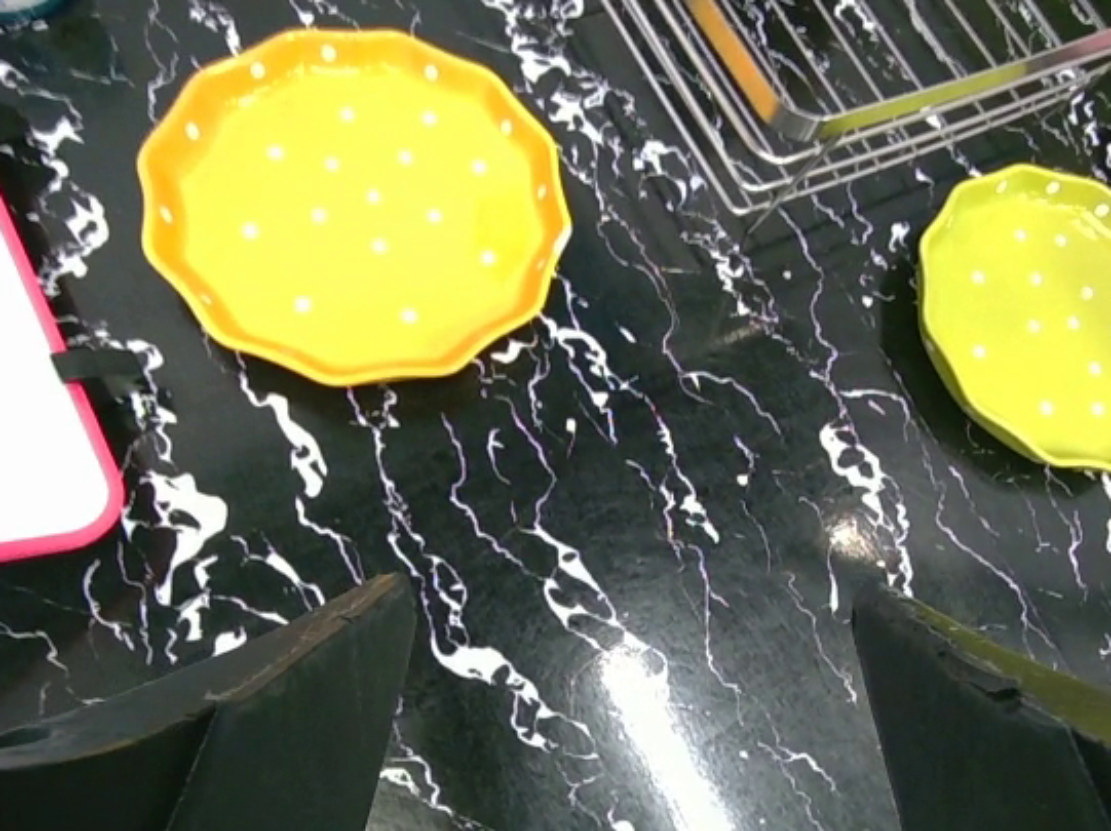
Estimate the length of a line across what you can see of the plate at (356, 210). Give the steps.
Physical size ≈ 19.0 cm
Edges: (145, 227), (559, 181)
Size in the image = √((559 − 145)² + (227 − 181)²) = 417 px
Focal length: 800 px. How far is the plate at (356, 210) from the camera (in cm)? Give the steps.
Distance from the camera = focal length × physical size ÷ size in the image = 800 × 19.0 ÷ 417 = 36.5 cm
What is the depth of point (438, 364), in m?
0.369
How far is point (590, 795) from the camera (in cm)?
34.8
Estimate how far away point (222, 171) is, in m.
0.380
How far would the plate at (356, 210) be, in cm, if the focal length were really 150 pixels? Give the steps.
Distance from the camera = focal length × physical size ÷ size in the image = 150 × 19.0 ÷ 417 = 6.8 cm
